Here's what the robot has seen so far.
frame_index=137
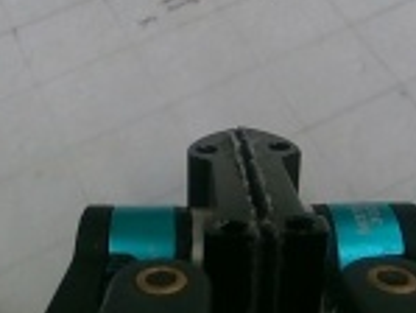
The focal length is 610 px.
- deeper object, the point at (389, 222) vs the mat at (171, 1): The mat at (171, 1)
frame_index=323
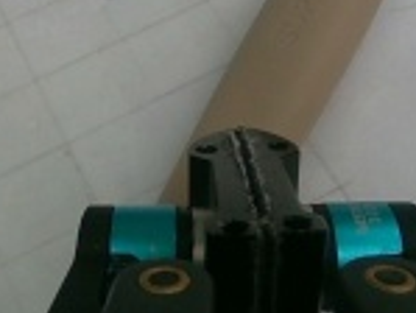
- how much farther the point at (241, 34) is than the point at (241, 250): 3.0 in
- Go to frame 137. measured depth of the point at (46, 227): 4.7 in
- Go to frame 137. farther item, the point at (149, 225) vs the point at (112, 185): The point at (112, 185)
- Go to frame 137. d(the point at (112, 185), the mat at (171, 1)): 2.0 in
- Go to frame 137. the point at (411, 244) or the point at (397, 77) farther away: The point at (397, 77)
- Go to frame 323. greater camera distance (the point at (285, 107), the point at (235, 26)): The point at (235, 26)
